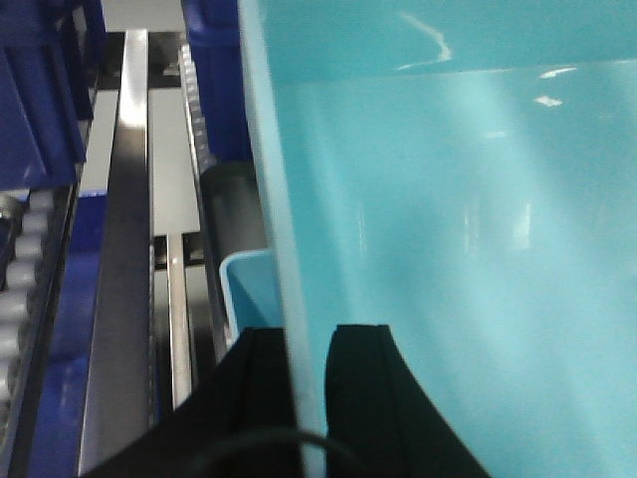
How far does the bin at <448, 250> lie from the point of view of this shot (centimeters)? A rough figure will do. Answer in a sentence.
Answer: The camera sees the bin at <448, 250> at a depth of 21 cm.
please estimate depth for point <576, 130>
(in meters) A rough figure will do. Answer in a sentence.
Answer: Point <576, 130> has a depth from the camera of 0.23 m.
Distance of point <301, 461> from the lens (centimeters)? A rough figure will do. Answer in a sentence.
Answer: From the lens, point <301, 461> is about 7 cm away.
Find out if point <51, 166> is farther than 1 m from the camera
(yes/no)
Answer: no
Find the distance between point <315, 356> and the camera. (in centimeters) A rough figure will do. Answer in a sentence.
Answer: The distance between the lens and point <315, 356> is 19 cm.
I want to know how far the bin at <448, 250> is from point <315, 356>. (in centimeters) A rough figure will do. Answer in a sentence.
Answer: Measured point to point, the bin at <448, 250> and point <315, 356> are 7 cm apart.
